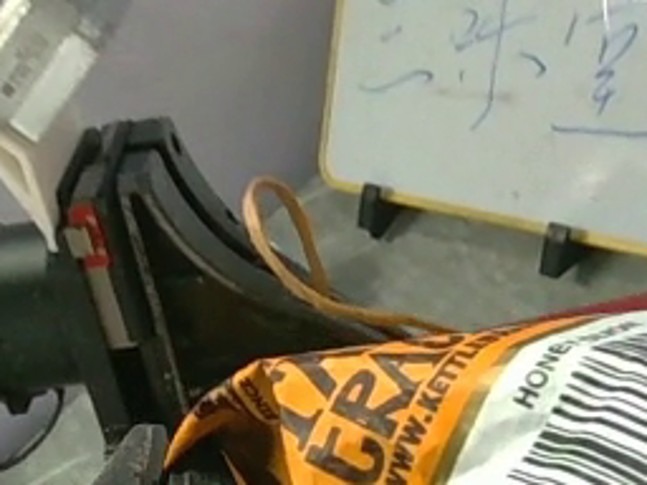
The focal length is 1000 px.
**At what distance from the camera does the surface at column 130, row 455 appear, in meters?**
0.124 m, roughly.

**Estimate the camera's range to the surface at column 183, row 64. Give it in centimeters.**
Roughly 73.0 cm.

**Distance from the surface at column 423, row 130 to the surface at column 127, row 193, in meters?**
0.409 m or so.

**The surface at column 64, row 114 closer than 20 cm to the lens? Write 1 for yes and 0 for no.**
0

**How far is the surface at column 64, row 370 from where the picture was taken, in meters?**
About 0.308 m.

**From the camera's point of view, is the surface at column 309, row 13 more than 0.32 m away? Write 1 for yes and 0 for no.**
1

